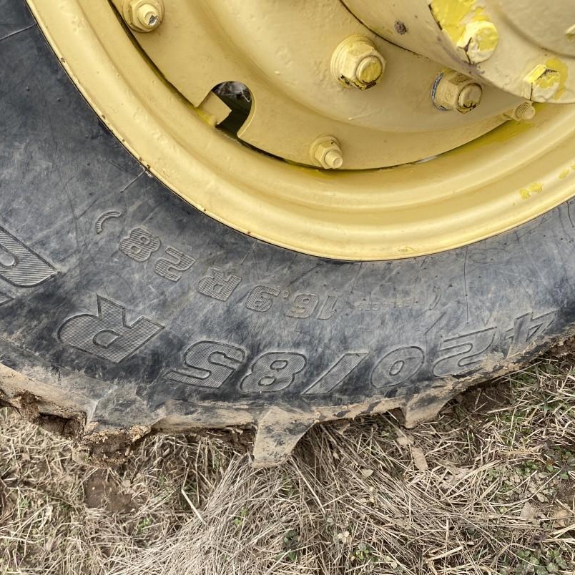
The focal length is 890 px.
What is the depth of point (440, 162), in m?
0.96
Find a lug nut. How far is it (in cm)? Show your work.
Pixel: (357, 63)
Endpoints: (338, 45), (377, 81)
Span in the image = √((377 − 338)² + (81 − 45)²) = 53 px
Real span ≈ 4.7 cm
Depth = focal length × real span / span in the image = 890 × 4.7 / 53 = 78.9 cm
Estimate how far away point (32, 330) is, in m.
0.81
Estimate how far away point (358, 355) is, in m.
0.95
